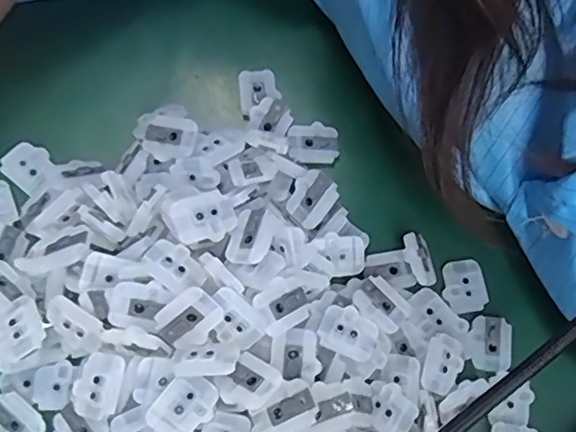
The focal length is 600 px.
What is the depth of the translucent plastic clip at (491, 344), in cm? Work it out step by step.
Opposite edges: (488, 316), (488, 373)
Physical size ≈ 2.3 cm
Size in pixels = 373 - 316 = 57 px
Distance = focal length · physical size / size in pixels = 600 · 2.3 / 57 = 24.2 cm
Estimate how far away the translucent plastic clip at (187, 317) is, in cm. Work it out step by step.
Opposite edges: (164, 342), (210, 297)
Physical size ≈ 2.1 cm
Size in pixels = √((210 - 164)² + (342 - 297)²) = 64 px
Distance = focal length · physical size / size in pixels = 600 · 2.1 / 64 = 19.7 cm
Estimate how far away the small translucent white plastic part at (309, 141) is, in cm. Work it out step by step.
Opposite edges: (287, 143), (338, 143)
Physical size ≈ 2.2 cm
Size in pixels = 338 - 287 = 51 px
Distance = focal length · physical size / size in pixels = 600 · 2.2 / 51 = 25.9 cm
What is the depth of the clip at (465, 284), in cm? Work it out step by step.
Opposite edges: (463, 259), (463, 316)
Physical size ≈ 2.3 cm
Size in pixels = 316 - 259 = 57 px
Distance = focal length · physical size / size in pixels = 600 · 2.3 / 57 = 24.2 cm
